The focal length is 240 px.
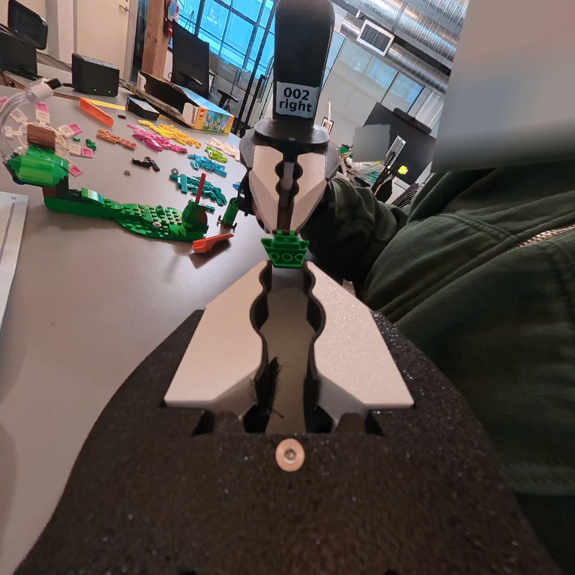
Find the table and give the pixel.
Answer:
(93, 296)

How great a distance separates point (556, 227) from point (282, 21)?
0.235m

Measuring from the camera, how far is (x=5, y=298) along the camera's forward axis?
0.450 feet

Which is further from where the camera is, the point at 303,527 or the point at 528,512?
the point at 528,512

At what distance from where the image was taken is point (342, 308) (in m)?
0.097

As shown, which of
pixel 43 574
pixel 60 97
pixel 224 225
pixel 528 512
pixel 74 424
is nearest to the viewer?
pixel 43 574

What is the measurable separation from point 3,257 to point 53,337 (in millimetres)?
74

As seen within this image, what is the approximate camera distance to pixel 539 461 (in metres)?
0.095

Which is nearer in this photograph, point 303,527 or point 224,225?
point 303,527

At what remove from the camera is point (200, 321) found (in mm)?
90

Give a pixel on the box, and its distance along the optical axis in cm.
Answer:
(211, 118), 77.1 cm

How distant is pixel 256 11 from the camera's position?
4.445m

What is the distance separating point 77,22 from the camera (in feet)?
10.370

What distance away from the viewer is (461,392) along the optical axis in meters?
0.126

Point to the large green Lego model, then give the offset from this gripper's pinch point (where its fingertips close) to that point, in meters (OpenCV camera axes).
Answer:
[140, 217], offset (-0.153, -0.057, 0.098)

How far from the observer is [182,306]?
0.656 ft

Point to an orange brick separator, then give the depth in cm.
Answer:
[211,242], 26.6 cm

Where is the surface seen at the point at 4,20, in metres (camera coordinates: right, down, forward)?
(-3.086, -2.907, 2.627)

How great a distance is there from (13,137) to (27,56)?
0.430 m

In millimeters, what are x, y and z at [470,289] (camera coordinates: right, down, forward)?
(109, 1, 143)

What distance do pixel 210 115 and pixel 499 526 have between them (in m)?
0.957
